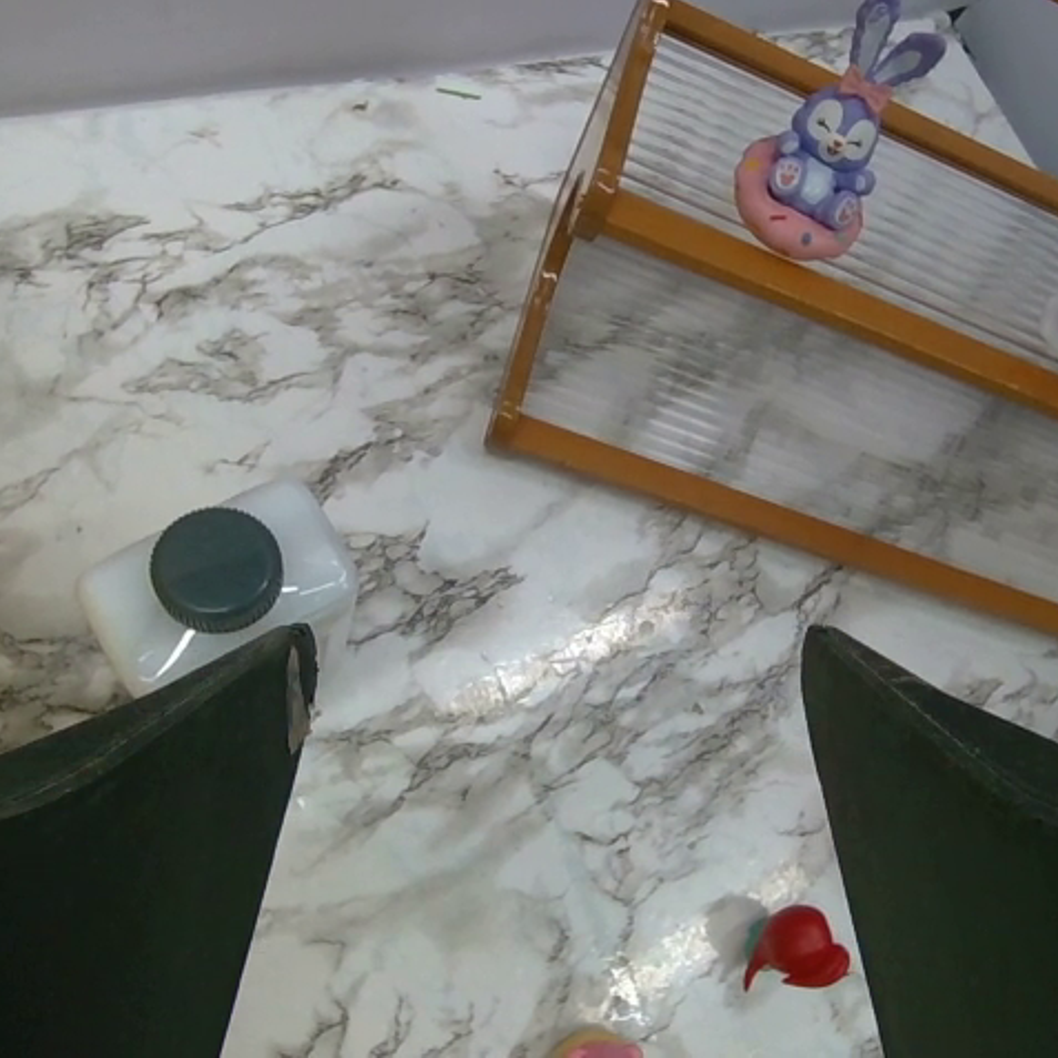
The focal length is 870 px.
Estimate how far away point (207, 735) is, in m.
0.110
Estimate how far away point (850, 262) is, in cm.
40.4
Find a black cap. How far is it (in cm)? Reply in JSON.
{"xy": [220, 580], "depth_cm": 24.6}
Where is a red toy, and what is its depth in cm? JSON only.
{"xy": [797, 950], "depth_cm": 40.0}
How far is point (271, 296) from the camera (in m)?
0.472
